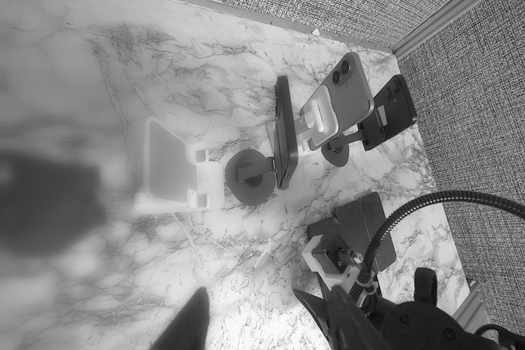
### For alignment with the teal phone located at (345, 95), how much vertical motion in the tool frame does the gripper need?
up: 5.7 centimetres

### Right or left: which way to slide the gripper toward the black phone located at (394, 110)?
right

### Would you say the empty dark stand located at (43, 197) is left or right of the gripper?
left

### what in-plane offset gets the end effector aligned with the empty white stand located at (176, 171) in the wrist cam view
left: 8.5 centimetres and up: 0.3 centimetres

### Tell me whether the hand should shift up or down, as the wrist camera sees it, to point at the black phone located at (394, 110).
up

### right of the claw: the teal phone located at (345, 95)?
yes

